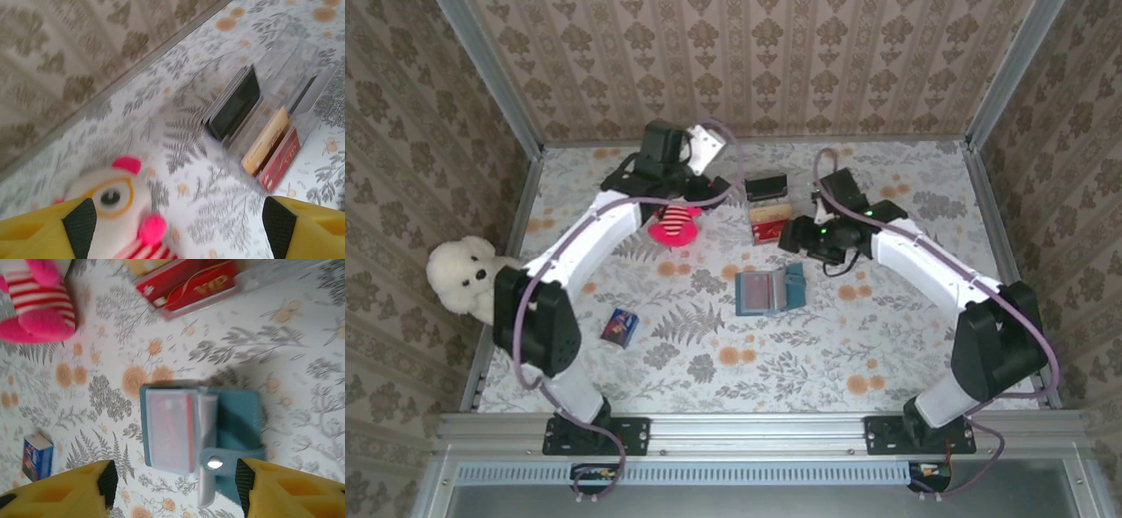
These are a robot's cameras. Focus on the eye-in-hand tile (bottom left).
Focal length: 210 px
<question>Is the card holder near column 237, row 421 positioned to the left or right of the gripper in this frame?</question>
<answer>That's right.</answer>
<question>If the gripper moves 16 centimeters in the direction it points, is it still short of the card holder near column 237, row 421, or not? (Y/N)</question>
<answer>N</answer>
